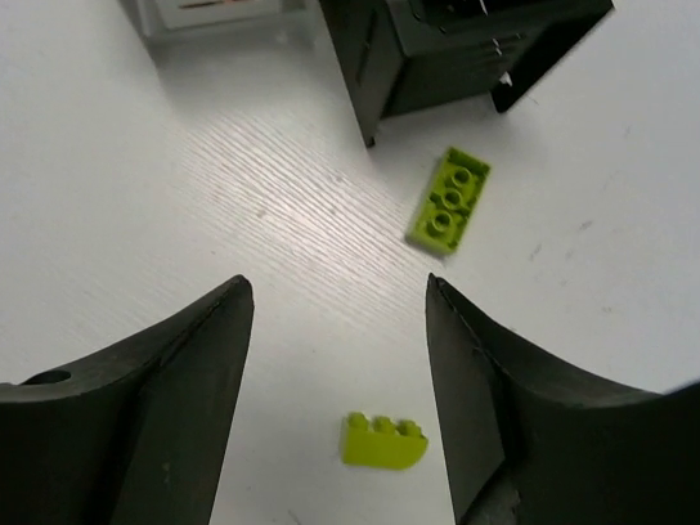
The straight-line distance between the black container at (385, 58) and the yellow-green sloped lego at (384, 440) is 20.6 cm.
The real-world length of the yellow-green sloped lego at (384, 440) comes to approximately 5.0 cm.
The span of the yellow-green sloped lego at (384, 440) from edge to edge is 3.0 cm.
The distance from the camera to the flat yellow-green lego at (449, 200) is 33.3 cm.
